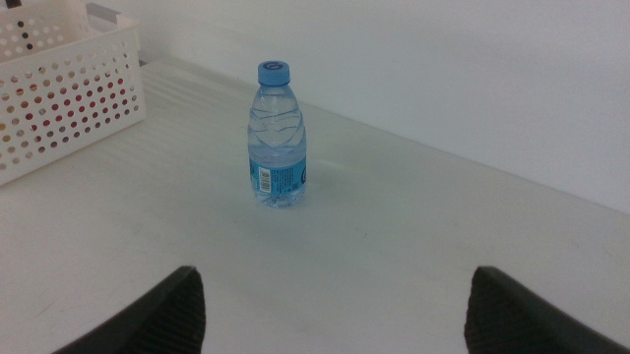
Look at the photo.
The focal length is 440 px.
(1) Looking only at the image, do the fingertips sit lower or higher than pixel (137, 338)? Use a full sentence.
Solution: In the image, the fingertips appear higher than pixel (137, 338).
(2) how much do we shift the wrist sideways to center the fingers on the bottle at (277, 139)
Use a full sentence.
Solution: To be in line with the bottle at (277, 139), the fingertips should slide 4.7 centimeters left.
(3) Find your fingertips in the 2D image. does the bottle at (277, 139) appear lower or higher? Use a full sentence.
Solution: The bottle at (277, 139) is higher in the 2D image.
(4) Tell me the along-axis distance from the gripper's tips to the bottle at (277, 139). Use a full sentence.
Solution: Moving straight along its axis, the tool tip reaches the level of the bottle at (277, 139) after 34.4 centimeters.
